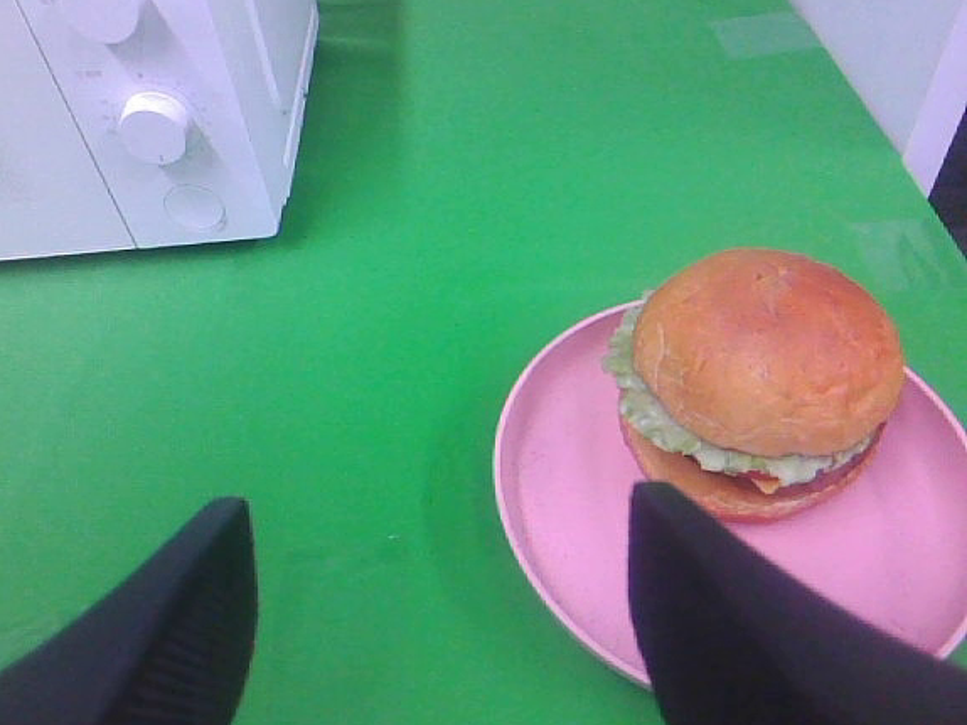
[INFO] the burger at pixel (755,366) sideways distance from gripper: 13.3 cm to the right
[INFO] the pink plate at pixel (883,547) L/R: right
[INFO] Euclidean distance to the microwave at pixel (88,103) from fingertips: 41.2 cm
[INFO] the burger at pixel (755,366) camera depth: 33.3 cm
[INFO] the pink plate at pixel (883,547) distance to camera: 37.0 cm
